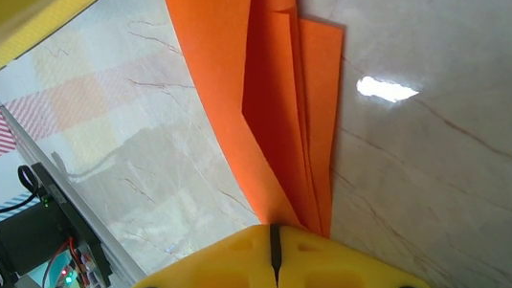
* **the orange paper located at (263, 65) distance (gripper tips) (m):** 0.048
